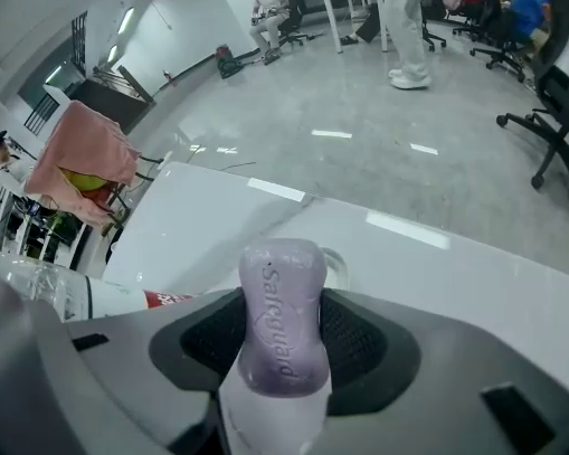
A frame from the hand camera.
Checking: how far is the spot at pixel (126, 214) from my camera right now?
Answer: About 129.4 cm.
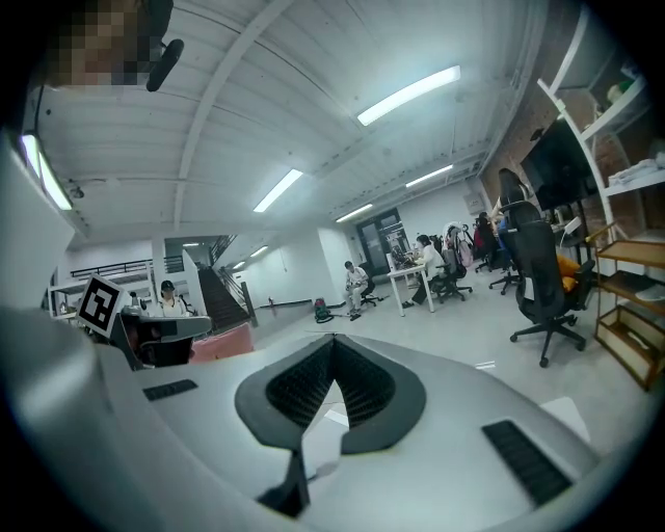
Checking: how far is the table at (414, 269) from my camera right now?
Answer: About 219.0 cm.
